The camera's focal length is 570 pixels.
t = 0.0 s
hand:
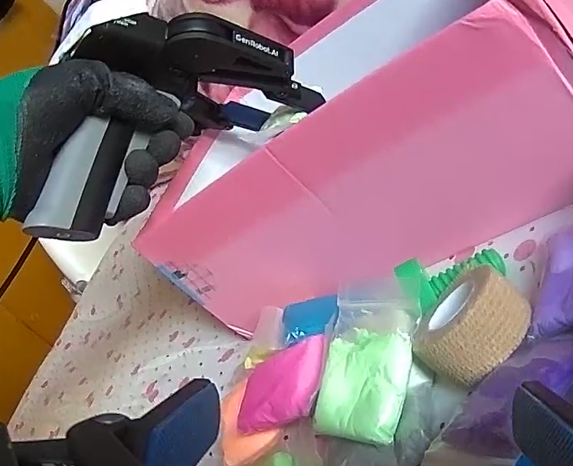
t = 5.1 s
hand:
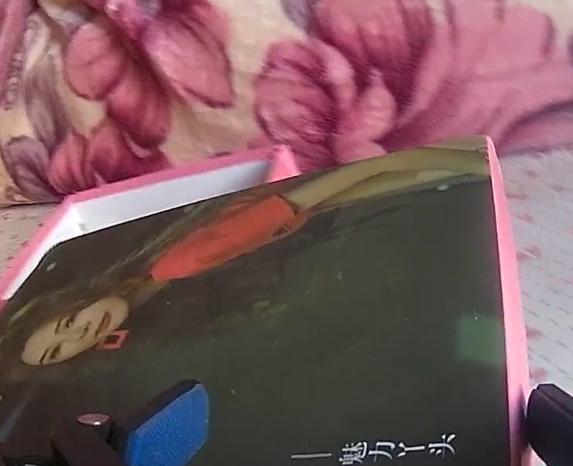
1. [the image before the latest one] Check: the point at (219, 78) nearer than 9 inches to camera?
no
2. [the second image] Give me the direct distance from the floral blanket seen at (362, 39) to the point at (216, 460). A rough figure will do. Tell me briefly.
~22 inches
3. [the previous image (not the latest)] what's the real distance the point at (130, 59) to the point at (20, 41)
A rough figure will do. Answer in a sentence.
The distance is about 56 inches.
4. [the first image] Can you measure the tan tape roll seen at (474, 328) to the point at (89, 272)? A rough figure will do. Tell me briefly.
Just about 37 inches.
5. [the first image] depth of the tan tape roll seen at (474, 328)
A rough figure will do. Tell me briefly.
8 inches, roughly.
